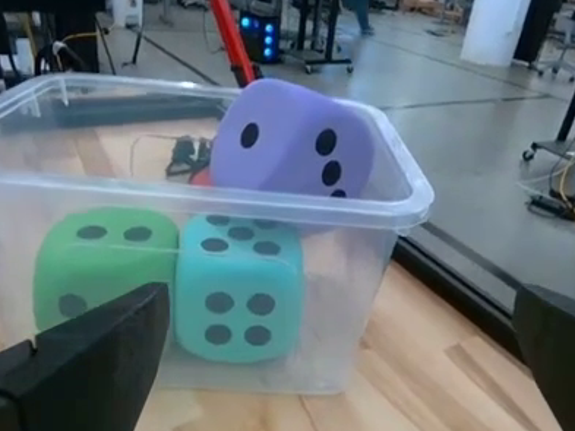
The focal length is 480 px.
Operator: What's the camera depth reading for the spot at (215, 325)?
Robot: 26.8 cm
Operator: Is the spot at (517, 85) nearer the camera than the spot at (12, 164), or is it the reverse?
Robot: The spot at (12, 164)
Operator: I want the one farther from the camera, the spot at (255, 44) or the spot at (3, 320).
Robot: The spot at (255, 44)
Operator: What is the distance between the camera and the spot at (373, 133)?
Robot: 32.8 cm
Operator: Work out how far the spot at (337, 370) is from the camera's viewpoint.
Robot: 29.4 cm
